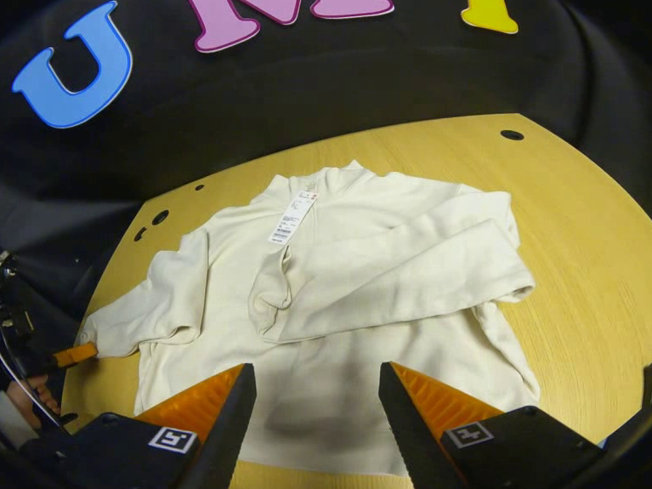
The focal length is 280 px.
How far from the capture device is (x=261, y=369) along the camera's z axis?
0.252 meters

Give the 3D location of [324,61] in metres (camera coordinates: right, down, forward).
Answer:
(0.005, -0.401, 0.415)

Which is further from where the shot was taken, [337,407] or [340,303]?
[340,303]

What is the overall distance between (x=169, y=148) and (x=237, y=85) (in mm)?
239

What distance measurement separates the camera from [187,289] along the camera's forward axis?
0.344 m

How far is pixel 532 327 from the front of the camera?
8.31 inches

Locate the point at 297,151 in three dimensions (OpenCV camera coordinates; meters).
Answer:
(-0.067, -0.254, 0.621)

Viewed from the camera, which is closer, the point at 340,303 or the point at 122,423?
the point at 122,423

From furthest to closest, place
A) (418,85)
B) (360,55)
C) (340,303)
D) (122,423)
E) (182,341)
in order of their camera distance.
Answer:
(418,85), (360,55), (182,341), (340,303), (122,423)

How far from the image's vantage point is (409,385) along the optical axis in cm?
11.0

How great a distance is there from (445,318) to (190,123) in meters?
0.604

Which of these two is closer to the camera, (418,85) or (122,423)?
(122,423)

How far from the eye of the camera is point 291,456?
0.575ft

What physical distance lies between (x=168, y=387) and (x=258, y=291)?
0.611 feet

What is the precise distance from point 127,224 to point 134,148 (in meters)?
0.293

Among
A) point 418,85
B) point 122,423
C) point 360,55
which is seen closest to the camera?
point 122,423

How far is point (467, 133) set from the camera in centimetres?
51.5

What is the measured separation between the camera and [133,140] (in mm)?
470

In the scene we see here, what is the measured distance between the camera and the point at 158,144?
1.658 feet

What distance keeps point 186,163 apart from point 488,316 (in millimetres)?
692

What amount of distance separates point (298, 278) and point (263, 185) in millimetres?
304

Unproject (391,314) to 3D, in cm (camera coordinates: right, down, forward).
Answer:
(6.1, 7.3, 24.0)

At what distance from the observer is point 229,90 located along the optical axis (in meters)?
0.434
